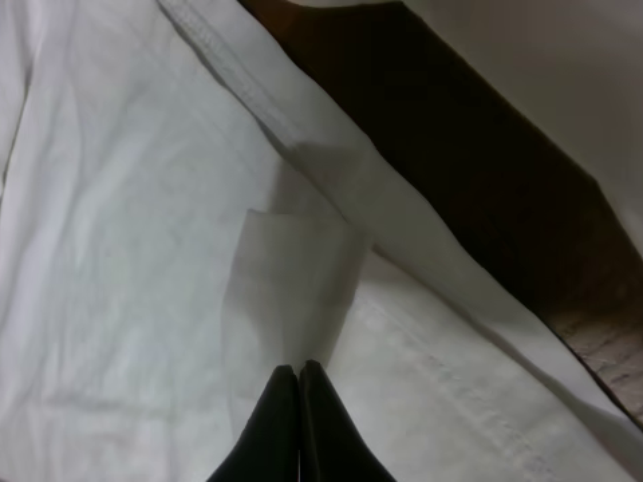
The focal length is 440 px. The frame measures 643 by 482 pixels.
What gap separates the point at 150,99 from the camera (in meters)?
0.158

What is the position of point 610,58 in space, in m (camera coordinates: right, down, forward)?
(0.058, -0.037, 0.091)

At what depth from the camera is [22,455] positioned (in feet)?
0.930

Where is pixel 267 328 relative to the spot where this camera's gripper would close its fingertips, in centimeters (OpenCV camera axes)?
(-1.3, -0.4, 5.5)

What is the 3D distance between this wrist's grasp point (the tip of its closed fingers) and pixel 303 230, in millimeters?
56

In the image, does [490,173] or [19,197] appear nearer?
[490,173]

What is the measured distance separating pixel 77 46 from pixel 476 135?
0.163 m

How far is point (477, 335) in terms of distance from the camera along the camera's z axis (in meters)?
0.116

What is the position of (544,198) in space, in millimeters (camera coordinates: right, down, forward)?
(51, -10, 103)

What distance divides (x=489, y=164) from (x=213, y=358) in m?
0.121

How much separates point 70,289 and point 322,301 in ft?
0.486

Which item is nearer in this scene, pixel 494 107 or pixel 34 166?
pixel 494 107

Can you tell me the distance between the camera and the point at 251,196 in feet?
0.472

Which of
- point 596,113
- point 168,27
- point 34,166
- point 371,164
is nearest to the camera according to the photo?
point 596,113

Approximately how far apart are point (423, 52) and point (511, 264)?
5.7 cm

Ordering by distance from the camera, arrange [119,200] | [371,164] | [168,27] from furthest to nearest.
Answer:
[119,200]
[168,27]
[371,164]

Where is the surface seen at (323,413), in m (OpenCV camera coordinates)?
(0.000, 0.028, 0.070)

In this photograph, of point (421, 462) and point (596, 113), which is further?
point (421, 462)

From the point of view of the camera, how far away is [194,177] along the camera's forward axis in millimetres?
155

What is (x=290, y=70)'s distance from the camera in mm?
129

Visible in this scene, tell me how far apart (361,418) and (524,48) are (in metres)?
0.111

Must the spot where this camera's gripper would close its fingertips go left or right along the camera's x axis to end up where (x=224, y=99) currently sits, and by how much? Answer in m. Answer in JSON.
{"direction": "left", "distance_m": 0.026}

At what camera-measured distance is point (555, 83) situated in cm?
9.7

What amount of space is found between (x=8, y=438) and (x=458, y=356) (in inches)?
12.79

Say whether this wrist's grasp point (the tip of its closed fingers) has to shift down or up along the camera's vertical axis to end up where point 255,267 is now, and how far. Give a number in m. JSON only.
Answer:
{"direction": "up", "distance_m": 0.025}

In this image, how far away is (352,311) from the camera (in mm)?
133

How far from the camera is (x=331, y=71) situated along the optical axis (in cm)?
12.3
